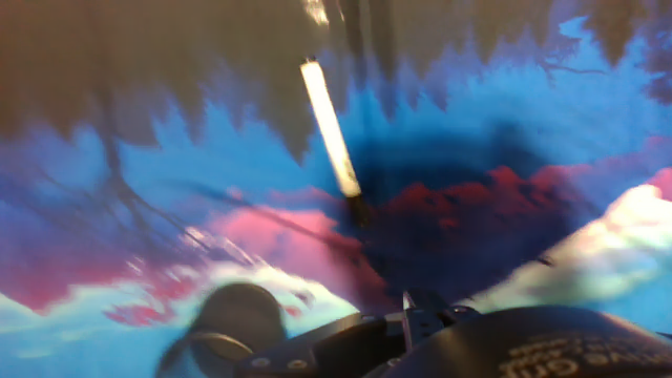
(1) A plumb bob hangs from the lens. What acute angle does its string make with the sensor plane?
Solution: 76 degrees
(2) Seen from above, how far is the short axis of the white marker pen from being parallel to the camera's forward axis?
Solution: 72 degrees
